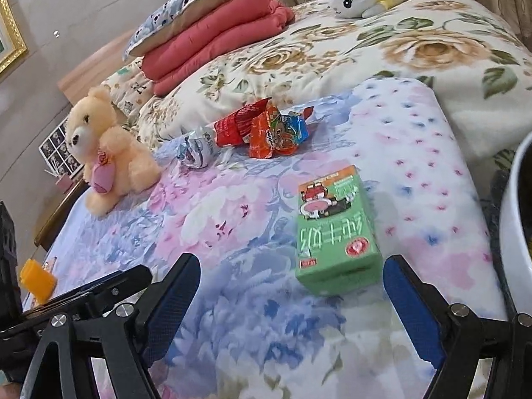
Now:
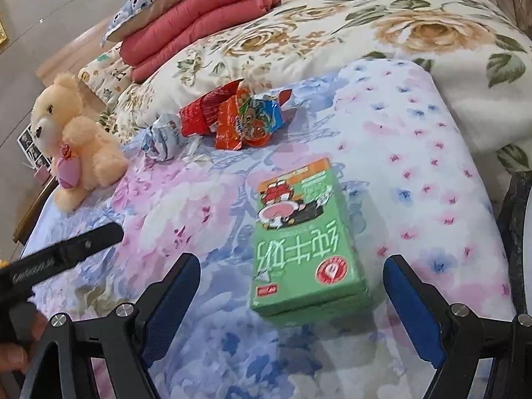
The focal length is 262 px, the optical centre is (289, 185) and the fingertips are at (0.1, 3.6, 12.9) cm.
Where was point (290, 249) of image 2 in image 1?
[326, 233]
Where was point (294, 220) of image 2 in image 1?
[328, 212]
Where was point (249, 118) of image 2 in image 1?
[279, 132]
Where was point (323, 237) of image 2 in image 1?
[350, 224]
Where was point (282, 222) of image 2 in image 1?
[319, 214]
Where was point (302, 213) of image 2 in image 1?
[335, 207]
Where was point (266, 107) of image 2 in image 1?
[292, 122]
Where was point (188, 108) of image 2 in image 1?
[223, 122]
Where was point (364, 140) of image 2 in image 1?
[375, 149]
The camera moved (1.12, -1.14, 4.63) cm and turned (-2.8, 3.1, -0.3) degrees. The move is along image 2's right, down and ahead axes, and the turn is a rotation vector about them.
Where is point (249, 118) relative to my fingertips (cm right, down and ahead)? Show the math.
Match in image 1: (279, 132)
Lens distortion: too large to triangulate
Depth by eye ≈ 24.2 cm
Right of the camera ≈ -3.9 cm
Down from the camera ≈ -6.3 cm
Offset = (right, down, depth) - fingertips = (-3.9, -6.3, 24.2) - (0.1, 3.6, 12.9) = (-4.0, -9.9, 11.3) cm
If I closed now, would that point be between the fingertips? no
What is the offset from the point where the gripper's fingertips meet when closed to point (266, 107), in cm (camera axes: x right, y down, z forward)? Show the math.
Match in image 1: (292, 122)
Lens distortion: too large to triangulate
Depth by eye ≈ 23.9 cm
Right of the camera ≈ -2.3 cm
Down from the camera ≈ -7.3 cm
Offset = (right, down, depth) - fingertips = (-2.3, -7.3, 23.9) - (0.1, 3.6, 12.9) = (-2.4, -10.9, 11.0) cm
If I closed now, would that point be between the fingertips? no
